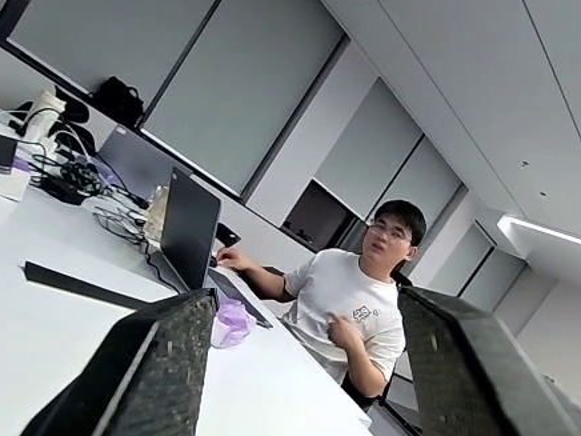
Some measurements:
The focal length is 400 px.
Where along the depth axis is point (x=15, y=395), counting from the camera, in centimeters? 33.0 centimeters
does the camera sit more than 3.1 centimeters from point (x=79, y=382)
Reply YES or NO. YES
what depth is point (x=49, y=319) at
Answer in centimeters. 47.2 centimeters
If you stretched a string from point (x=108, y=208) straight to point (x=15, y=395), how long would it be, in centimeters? 91.9 centimeters
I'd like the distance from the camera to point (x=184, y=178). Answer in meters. 1.009 meters
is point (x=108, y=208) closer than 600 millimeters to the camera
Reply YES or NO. NO
